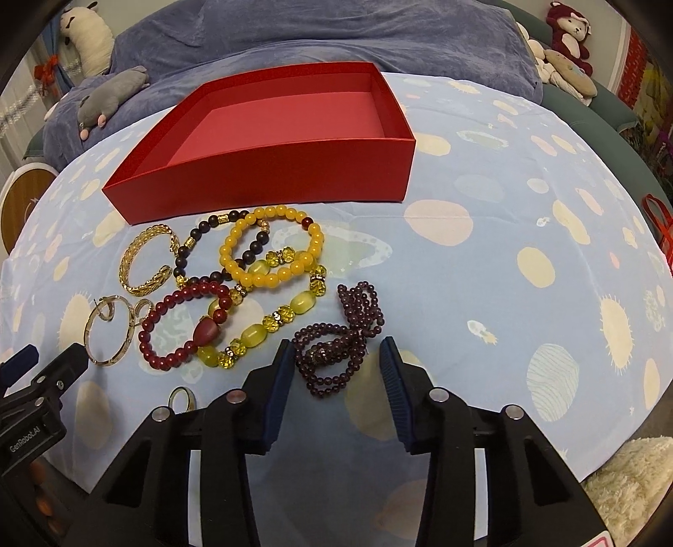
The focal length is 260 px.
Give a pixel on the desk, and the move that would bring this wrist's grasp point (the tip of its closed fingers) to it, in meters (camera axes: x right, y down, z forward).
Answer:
[484, 253], offset (0.095, -0.057, 0.023)

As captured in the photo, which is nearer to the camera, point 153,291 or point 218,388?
point 218,388

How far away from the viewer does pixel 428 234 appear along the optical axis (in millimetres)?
160

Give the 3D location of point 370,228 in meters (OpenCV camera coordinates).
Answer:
(0.021, -0.035, 0.163)

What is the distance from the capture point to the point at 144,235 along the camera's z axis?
0.550 feet

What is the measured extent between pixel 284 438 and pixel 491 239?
17.6 cm

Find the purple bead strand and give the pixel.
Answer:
[337, 345]

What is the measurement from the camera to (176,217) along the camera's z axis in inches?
7.08

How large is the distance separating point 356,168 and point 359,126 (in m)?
0.123

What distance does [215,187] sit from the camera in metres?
0.157

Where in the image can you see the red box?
(269, 139)

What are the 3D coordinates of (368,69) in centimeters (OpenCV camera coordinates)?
(4.0, -28.2, 25.7)

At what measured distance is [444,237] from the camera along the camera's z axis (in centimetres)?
15.9

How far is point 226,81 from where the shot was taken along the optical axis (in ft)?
0.847

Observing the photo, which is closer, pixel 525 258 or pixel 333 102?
pixel 525 258

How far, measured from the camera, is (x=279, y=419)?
8.4 centimetres

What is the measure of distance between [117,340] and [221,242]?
4.12 inches

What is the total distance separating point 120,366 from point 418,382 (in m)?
0.176

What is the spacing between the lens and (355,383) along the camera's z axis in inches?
4.66

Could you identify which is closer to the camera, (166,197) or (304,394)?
(304,394)
